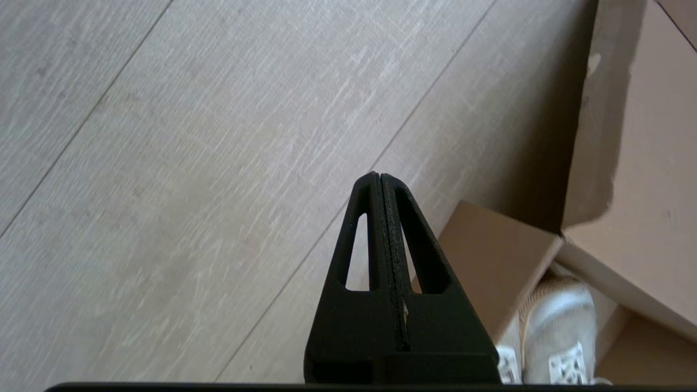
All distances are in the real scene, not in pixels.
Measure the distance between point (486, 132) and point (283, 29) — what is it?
20.5 cm

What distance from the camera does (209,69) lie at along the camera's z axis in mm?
266

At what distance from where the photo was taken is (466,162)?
34.0 centimetres

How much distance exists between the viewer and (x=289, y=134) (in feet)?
0.957

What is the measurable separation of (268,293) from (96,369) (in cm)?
14.9

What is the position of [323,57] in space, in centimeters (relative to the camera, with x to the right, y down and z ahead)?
(-2.0, -11.7, 28.5)

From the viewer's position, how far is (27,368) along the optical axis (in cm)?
27.3

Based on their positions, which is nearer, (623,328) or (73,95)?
(73,95)

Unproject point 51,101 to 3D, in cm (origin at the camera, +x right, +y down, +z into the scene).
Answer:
(-20.6, -7.0, 24.3)

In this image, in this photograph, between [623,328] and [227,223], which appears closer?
[227,223]

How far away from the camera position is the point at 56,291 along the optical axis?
269 mm

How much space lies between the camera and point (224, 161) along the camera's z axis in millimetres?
283

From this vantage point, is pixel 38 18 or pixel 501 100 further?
pixel 501 100

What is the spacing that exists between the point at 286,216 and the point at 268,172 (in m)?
0.041

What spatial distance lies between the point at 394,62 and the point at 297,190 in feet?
0.448

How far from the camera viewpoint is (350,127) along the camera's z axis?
30.3 cm

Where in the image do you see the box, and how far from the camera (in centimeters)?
[501,261], 27.6 centimeters

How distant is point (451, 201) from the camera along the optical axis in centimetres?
34.5
